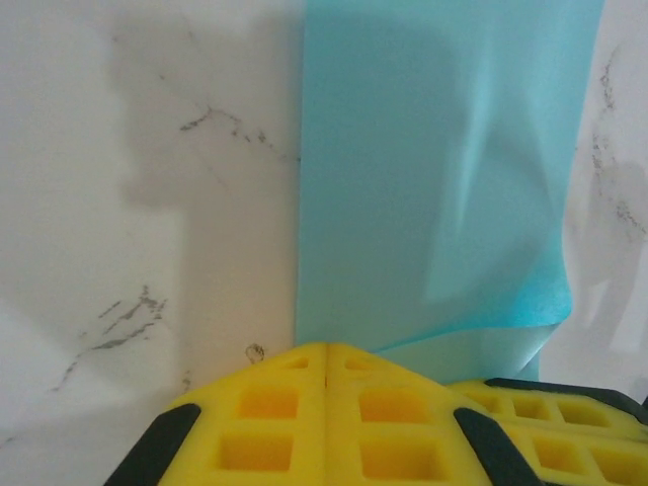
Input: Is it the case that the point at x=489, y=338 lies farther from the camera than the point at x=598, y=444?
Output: yes
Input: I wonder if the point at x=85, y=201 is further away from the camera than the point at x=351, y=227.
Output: no
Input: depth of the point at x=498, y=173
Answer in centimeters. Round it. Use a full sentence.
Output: Looking through the camera, the point at x=498, y=173 is about 11 centimeters away.
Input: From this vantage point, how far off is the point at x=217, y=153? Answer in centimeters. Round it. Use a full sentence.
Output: In camera coordinates, the point at x=217, y=153 has a depth of 7 centimeters.
